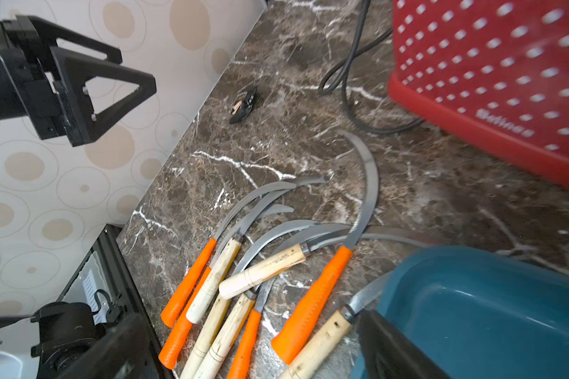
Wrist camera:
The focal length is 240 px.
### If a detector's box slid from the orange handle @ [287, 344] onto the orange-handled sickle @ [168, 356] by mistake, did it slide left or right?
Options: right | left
left

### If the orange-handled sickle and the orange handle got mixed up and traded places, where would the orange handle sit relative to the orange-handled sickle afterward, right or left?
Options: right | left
left

